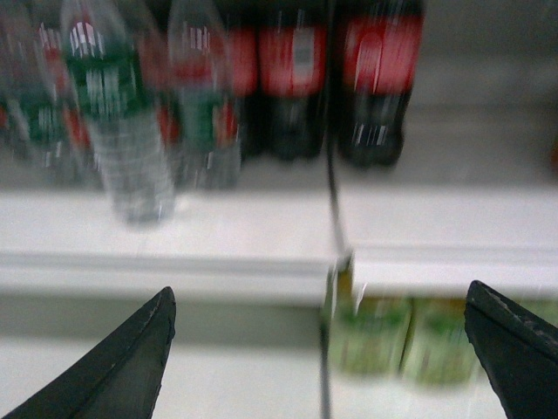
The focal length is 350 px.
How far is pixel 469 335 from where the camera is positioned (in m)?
0.097

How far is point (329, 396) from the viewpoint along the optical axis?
1.525 feet

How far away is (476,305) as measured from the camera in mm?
93

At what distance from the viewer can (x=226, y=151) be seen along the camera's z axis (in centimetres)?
38.7

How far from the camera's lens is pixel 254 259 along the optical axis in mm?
322

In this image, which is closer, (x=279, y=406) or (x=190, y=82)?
(x=190, y=82)

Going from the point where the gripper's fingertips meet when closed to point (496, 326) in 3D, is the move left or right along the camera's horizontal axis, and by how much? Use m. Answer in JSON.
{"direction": "right", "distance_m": 0.043}

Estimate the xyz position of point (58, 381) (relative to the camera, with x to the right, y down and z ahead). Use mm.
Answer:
(-43, 31, 66)

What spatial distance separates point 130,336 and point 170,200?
30.6 cm

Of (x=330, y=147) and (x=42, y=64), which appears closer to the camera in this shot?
(x=42, y=64)

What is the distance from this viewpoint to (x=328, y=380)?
0.484m

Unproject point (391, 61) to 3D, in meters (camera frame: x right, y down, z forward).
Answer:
(0.110, -0.161, 0.357)

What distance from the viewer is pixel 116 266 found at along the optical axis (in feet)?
1.065

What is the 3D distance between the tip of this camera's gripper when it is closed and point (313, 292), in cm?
22.5

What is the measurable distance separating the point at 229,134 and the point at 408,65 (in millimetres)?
203

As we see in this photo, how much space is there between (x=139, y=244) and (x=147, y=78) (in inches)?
6.49

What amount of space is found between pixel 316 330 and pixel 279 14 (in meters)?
0.446

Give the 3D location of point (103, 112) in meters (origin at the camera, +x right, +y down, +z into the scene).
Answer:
(-0.152, -0.088, 0.288)

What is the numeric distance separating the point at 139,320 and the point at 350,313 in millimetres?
351

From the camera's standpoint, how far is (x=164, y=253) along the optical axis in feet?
1.082

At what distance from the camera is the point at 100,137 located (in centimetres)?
30.3

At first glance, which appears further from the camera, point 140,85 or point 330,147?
point 330,147

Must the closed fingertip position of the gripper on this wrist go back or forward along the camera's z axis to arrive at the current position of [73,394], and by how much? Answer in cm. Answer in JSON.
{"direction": "back", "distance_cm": 3.9}

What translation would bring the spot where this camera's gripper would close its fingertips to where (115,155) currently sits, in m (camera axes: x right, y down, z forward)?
(-0.162, -0.078, 0.211)

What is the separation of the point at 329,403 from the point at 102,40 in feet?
1.552
